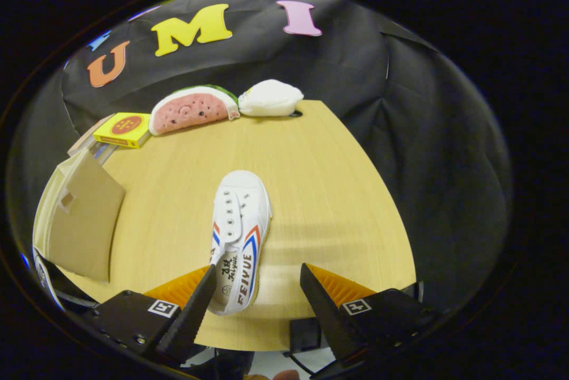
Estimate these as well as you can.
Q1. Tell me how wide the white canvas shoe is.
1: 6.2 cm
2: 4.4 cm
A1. 1

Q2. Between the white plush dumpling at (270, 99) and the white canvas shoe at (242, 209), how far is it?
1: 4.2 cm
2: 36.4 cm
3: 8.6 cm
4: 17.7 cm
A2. 2

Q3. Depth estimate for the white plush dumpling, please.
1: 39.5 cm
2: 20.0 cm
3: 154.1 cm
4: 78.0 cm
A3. 1

